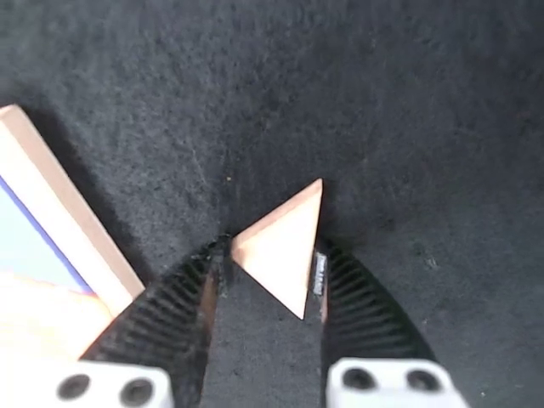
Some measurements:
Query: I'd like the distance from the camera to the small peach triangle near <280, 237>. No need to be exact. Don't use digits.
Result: eleven centimetres
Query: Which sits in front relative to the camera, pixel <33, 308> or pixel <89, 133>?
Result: pixel <89, 133>
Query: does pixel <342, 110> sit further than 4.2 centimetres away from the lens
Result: yes
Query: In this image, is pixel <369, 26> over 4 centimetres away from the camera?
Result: yes
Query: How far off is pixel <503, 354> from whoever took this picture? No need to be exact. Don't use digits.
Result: fifteen centimetres
